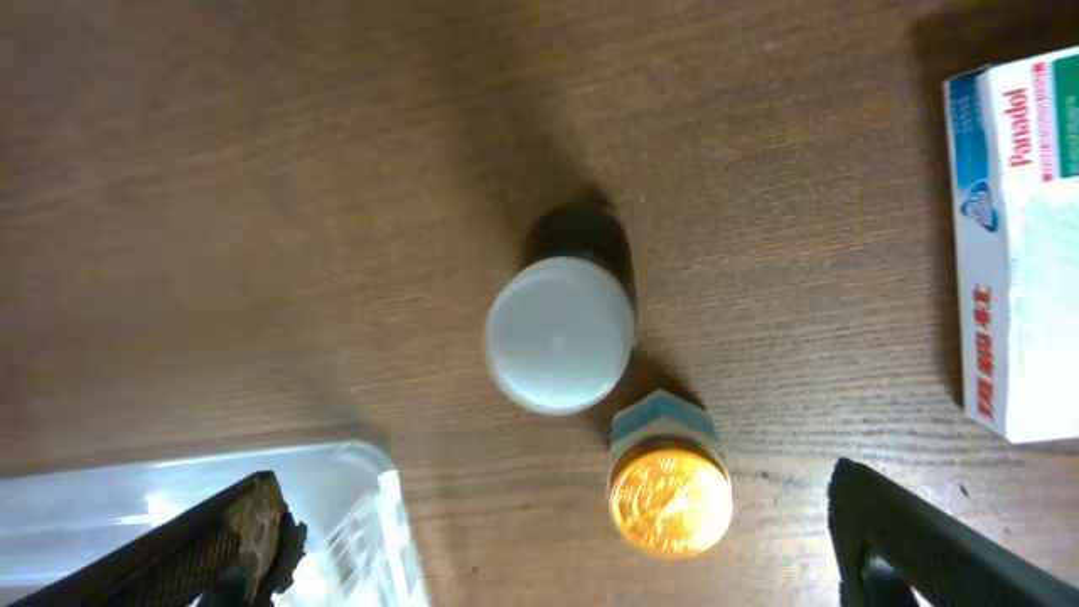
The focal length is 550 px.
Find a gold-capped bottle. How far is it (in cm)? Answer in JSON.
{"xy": [670, 489], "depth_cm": 17.8}
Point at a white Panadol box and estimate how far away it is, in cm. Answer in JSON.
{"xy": [1017, 236], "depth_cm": 16.9}
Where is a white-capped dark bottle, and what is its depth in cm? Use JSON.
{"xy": [562, 331], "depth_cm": 11.1}
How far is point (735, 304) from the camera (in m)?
0.213
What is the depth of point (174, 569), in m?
0.069
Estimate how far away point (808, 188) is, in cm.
20.1
